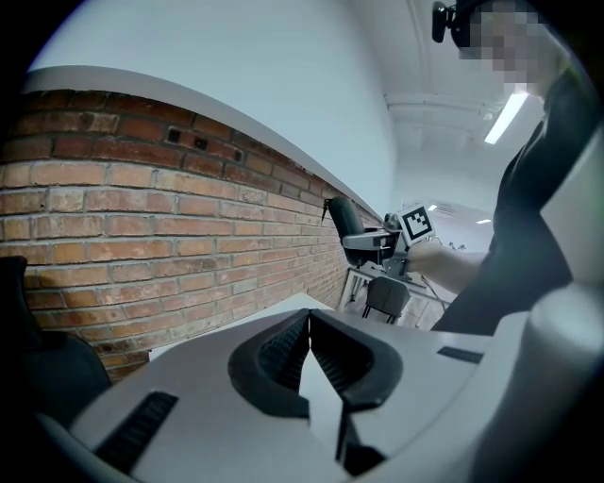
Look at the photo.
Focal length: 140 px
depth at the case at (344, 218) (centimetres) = 29.0
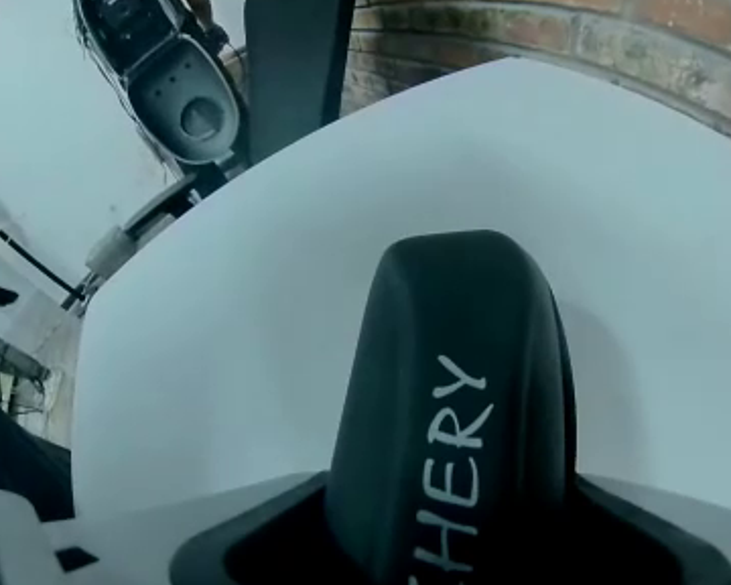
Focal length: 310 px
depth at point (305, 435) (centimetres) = 13.1
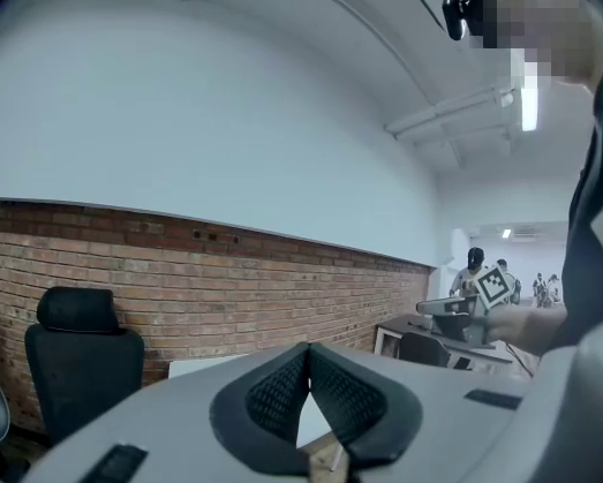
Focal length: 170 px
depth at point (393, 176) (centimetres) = 161.6
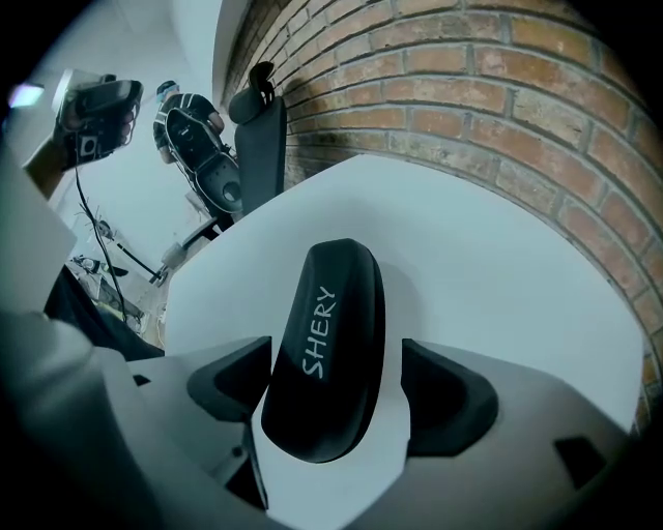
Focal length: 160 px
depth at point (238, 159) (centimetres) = 61.5
